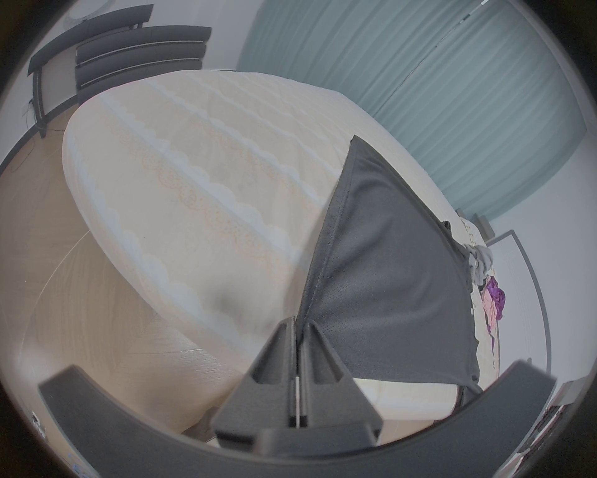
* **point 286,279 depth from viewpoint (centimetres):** 12.0
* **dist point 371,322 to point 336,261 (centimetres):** 6.4
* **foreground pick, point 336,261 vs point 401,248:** point 336,261
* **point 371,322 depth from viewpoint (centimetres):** 12.6
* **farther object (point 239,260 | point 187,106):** point 187,106
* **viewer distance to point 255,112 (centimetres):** 21.1
